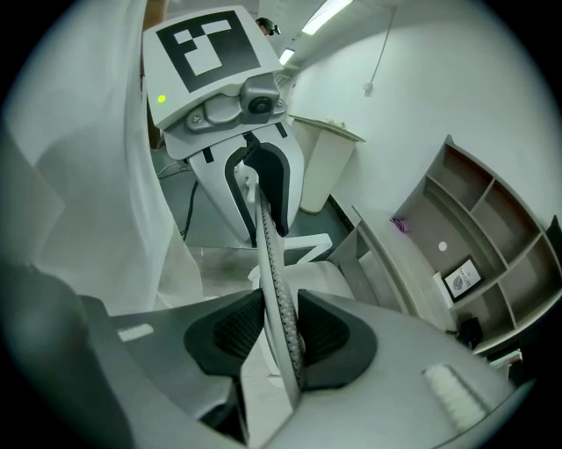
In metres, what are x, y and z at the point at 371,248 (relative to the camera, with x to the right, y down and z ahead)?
(0.426, 0.113, 0.550)

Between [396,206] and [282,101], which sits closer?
[282,101]

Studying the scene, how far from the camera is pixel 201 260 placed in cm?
82.9

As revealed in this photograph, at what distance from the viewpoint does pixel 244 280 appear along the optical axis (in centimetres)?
92.6

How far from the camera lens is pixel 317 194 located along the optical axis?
115.1 cm

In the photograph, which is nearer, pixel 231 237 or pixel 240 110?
pixel 240 110

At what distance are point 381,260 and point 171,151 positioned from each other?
0.690m

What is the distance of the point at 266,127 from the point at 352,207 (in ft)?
2.145

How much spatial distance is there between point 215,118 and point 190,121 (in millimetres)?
19

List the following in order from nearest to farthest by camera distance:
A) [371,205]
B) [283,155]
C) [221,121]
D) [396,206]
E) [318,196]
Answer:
1. [221,121]
2. [283,155]
3. [396,206]
4. [371,205]
5. [318,196]

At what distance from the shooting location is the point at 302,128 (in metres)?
1.252

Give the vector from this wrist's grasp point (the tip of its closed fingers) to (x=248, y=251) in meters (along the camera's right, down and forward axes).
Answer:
(-0.201, 0.118, 0.726)

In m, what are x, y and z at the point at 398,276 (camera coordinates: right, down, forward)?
(0.438, 0.194, 0.379)

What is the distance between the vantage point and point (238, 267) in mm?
946

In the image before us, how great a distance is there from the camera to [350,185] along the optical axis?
1186 mm

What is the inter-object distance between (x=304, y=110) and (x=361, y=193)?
233.5 cm

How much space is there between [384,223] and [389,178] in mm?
448

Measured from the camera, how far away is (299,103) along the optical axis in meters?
2.467

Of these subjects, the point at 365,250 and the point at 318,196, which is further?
the point at 318,196

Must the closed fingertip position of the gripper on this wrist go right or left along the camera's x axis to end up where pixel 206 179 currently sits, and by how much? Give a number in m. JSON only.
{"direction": "left", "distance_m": 0.052}

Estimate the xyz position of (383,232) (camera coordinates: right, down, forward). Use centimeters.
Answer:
(49.5, 3.9, 54.5)

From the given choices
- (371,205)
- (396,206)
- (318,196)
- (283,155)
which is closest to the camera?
(283,155)

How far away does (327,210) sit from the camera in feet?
4.531

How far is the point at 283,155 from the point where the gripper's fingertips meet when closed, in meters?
0.116

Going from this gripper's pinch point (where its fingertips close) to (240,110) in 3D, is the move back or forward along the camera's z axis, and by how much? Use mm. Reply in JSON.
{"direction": "back", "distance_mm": 28}

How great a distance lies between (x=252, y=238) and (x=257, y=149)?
8.2cm

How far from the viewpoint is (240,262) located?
0.911 metres
